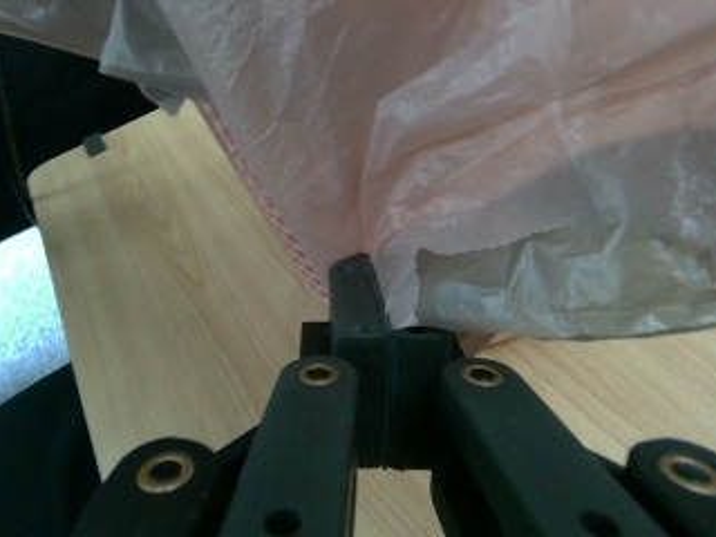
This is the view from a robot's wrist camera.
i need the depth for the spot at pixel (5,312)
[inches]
51.6 inches
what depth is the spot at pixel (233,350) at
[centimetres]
29.6 centimetres
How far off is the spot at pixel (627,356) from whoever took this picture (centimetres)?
25.7 centimetres
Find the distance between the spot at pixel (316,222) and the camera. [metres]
0.132 metres
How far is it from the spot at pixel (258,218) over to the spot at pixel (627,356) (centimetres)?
26.3 centimetres
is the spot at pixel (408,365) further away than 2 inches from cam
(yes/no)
yes
